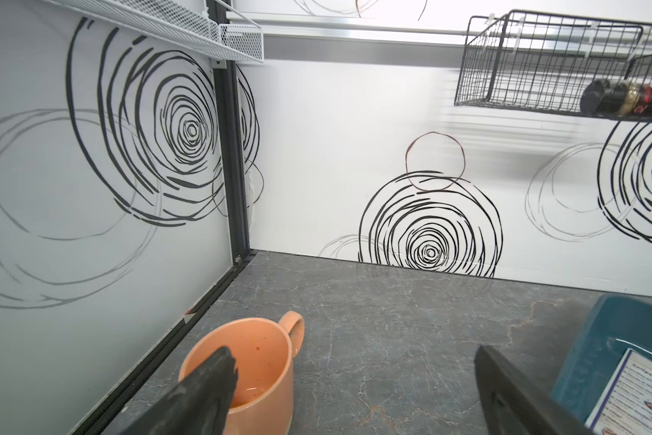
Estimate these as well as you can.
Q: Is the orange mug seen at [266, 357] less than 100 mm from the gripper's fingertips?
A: no
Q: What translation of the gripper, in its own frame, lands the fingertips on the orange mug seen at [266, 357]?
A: left 90 mm; down 161 mm; forward 109 mm
